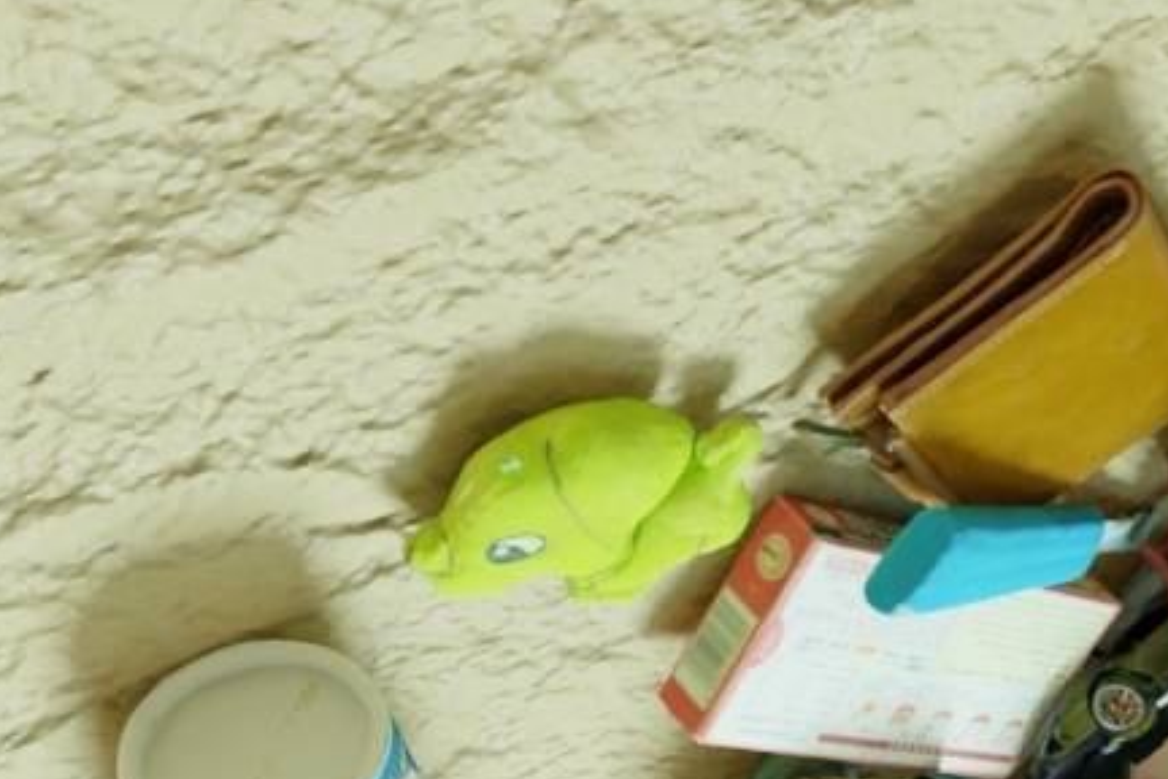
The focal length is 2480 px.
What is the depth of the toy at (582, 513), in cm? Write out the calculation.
Opposite edges: (417, 527), (739, 536)
True size across the line of sight ≈ 8.6 cm
Size in the image = √((739 - 417)² + (536 - 527)²) = 322 px
Distance = focal length × true size / size in the image = 2480 × 8.6 / 322 = 66.2 cm
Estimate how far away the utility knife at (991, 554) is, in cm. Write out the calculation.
Opposite edges: (874, 567), (1147, 539)
True size across the line of sight ≈ 8.7 cm
Size in the image = √((1147 - 874)² + (567 - 539)²) = 274 px
Distance = focal length × true size / size in the image = 2480 × 8.7 / 274 = 78.7 cm
